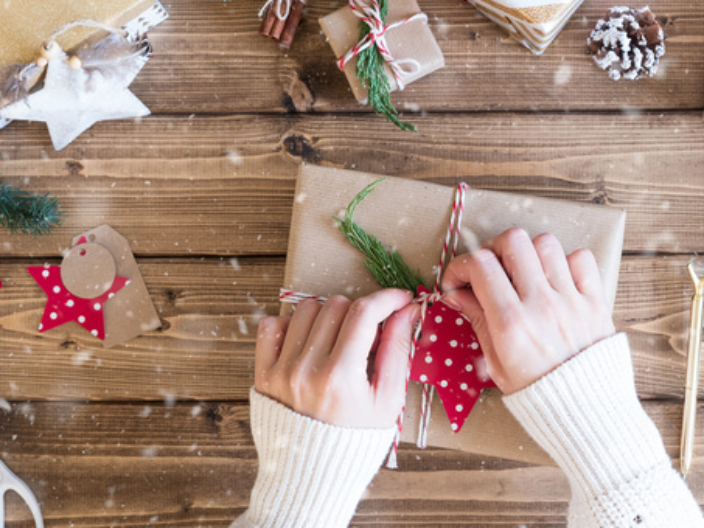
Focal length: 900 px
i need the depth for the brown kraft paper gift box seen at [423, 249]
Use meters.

0.589m

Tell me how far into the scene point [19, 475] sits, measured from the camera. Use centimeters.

65.2cm

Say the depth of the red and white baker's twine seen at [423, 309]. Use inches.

22.5in

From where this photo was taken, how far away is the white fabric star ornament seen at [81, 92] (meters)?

0.603m

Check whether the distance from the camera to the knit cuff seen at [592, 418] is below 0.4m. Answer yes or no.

no

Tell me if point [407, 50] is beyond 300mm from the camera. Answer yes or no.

yes

